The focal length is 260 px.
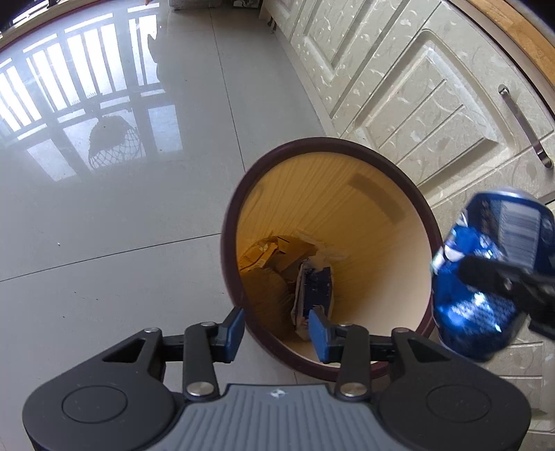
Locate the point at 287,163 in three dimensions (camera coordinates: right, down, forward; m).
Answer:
(0.010, -0.094, 0.259)

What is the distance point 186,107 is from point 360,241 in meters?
0.51

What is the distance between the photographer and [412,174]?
35.0 cm

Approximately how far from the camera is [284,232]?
1.490 ft

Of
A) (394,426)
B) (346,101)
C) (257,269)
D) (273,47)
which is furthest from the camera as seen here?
(273,47)

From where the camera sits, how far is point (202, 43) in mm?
615

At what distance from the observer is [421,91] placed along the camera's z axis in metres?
0.28

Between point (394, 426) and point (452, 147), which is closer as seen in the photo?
point (394, 426)

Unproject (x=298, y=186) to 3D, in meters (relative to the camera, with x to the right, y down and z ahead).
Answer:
(0.028, -0.087, 0.327)

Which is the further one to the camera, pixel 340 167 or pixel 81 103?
pixel 81 103

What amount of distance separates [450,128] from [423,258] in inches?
7.14

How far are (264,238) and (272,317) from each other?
137 mm

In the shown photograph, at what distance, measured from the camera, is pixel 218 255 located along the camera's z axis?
1.534 feet

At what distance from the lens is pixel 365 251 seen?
391 millimetres

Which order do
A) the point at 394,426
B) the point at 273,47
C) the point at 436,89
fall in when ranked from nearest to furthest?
the point at 394,426, the point at 436,89, the point at 273,47

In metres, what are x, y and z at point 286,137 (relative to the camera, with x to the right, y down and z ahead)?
(0.022, -0.274, 0.571)

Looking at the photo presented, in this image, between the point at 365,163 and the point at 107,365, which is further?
the point at 365,163

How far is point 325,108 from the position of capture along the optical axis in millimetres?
534

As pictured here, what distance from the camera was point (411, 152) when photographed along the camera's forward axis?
1.114 feet

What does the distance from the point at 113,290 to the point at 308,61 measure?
0.69 m

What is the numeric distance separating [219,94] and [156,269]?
463 millimetres

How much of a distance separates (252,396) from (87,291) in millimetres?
481

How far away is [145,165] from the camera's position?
47.6 cm
